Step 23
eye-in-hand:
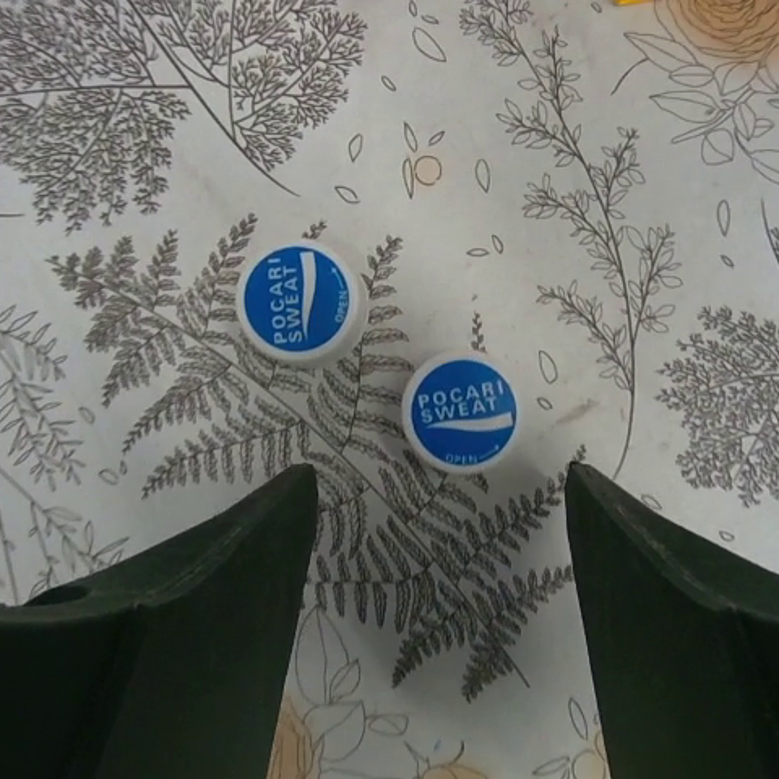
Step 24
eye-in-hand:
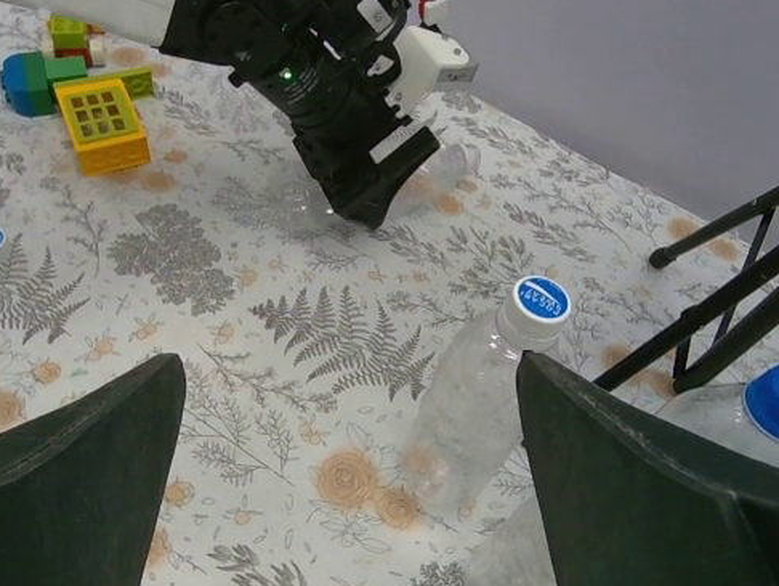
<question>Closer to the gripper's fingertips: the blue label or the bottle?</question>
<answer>the blue label</answer>
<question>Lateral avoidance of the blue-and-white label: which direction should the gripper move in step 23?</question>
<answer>right</answer>
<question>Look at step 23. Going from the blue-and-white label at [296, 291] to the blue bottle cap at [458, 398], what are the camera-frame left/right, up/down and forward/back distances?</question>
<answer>1.5 in to the right / 1.0 in down / 0.0 in forward</answer>
